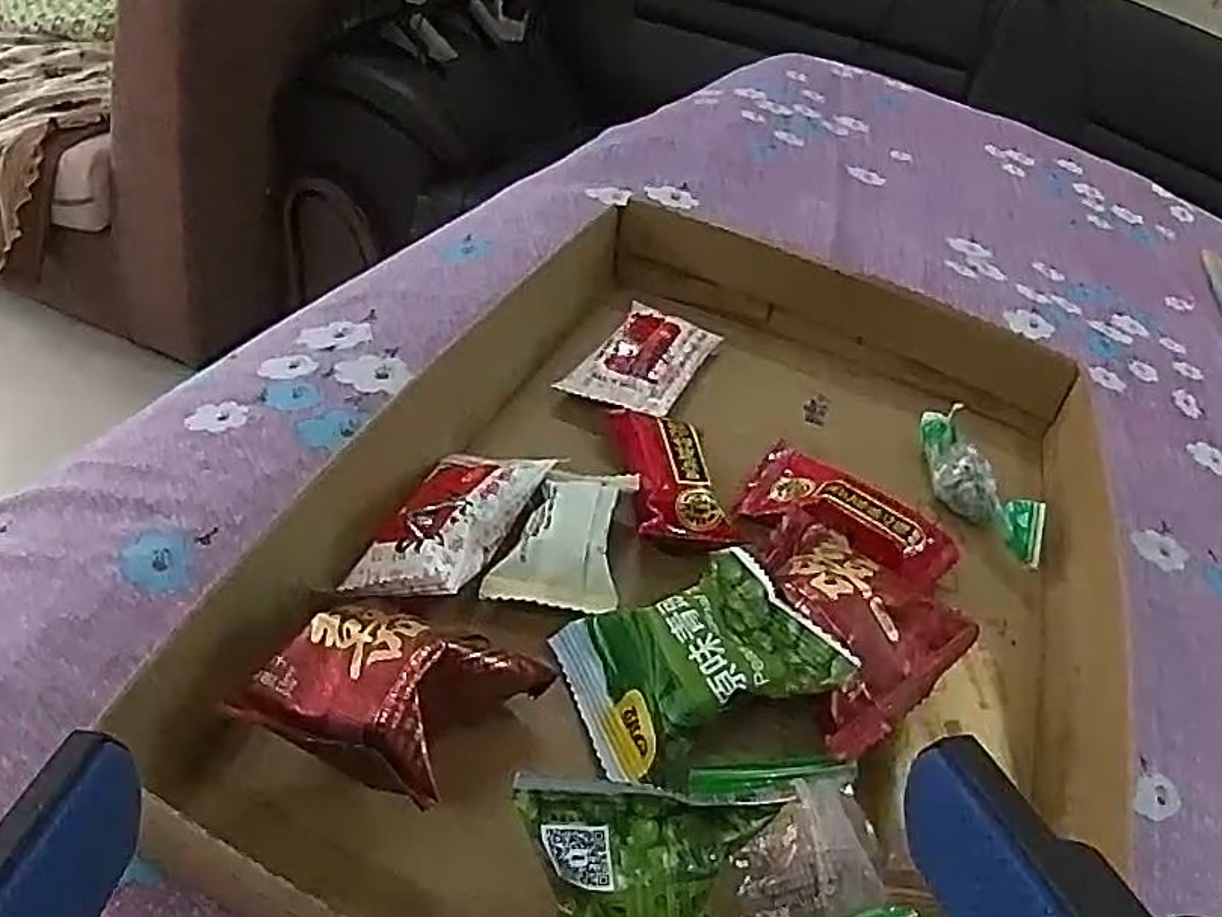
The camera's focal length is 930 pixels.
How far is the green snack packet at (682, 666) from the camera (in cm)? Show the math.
Physical size ≈ 5.7 cm
Edges: (581, 717), (795, 610)
Apparent size = √((795 - 581)² + (717 - 610)²) = 239 px
Distance from the camera = focal length · physical size / apparent size = 930 · 5.7 / 239 = 22.2 cm
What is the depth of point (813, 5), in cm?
139.0
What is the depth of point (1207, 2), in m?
1.198
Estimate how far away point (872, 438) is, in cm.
32.1
